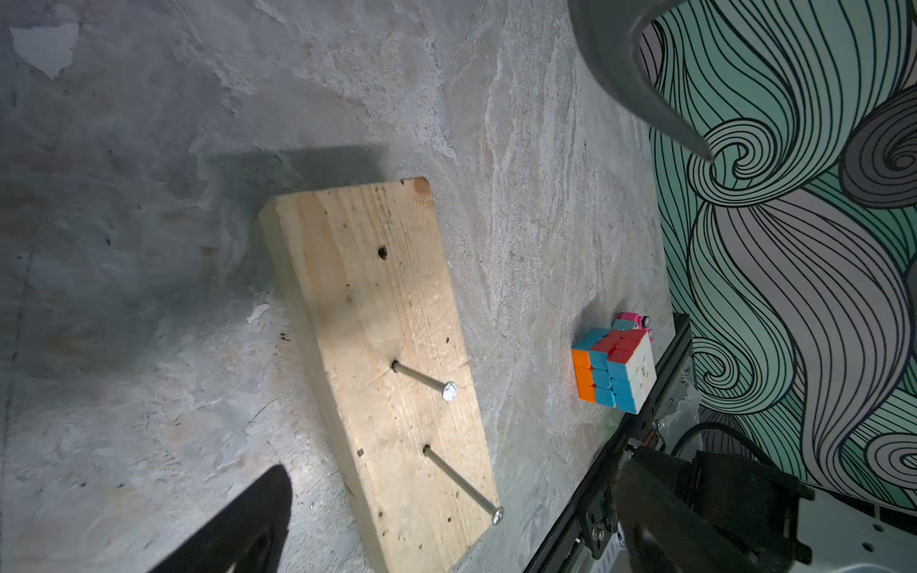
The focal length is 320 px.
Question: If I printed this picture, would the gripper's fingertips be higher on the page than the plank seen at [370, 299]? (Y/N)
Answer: N.

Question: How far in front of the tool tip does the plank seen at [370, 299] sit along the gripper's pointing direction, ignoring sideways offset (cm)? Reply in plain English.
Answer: The plank seen at [370, 299] lies ahead of the gripper tips, along the gripper axis, by 6.8cm.

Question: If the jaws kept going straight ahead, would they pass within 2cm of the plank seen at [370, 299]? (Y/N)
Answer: N

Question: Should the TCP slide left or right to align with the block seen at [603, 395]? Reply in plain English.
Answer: Relative to the end effector, the block seen at [603, 395] falls on the right.

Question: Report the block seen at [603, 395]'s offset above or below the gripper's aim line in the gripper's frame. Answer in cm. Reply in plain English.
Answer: For the arm to point straight at the block seen at [603, 395], its up/down shift in gripper coordinates is 13.7cm down.

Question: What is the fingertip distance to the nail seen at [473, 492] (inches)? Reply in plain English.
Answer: Distance from the claw tips to the nail seen at [473, 492] is estimated at 3.2in.

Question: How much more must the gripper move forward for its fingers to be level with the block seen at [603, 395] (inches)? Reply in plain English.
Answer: Moving straight along its axis, the tool tip reaches the level of the block seen at [603, 395] after 6.9in.

